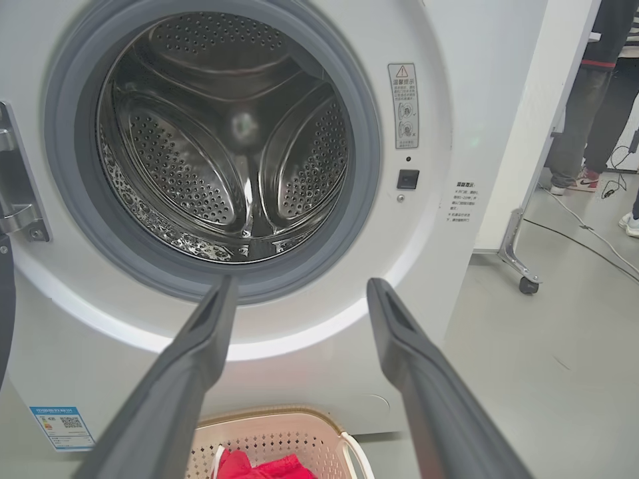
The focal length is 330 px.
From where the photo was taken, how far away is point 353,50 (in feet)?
0.97

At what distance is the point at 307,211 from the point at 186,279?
15.13 inches

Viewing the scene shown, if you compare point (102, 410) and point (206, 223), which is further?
point (206, 223)

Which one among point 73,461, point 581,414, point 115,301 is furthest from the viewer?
point 581,414

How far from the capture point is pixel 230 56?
56.1cm

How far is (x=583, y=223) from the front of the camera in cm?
170.3

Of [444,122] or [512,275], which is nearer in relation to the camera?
[444,122]

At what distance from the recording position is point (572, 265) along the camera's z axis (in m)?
1.25

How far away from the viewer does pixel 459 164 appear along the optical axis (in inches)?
13.21

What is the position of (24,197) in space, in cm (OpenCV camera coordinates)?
(-28.8, -4.2, 30.0)

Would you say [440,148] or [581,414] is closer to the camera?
[440,148]

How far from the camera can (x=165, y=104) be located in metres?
0.60

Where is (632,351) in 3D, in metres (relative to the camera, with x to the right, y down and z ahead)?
(0.820, 0.291, 0.822)

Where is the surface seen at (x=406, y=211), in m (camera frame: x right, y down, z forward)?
(0.097, -0.030, 0.370)

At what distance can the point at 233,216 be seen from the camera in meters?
0.71

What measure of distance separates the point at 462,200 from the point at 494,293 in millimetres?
811

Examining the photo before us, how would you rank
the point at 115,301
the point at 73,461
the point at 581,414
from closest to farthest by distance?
the point at 115,301, the point at 73,461, the point at 581,414

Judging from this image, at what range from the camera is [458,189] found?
34.7cm

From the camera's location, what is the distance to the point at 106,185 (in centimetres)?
37.9

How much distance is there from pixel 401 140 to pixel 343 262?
0.493 feet

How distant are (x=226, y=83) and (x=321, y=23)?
356mm

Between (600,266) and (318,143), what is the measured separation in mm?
1275

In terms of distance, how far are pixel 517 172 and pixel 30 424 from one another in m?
1.31
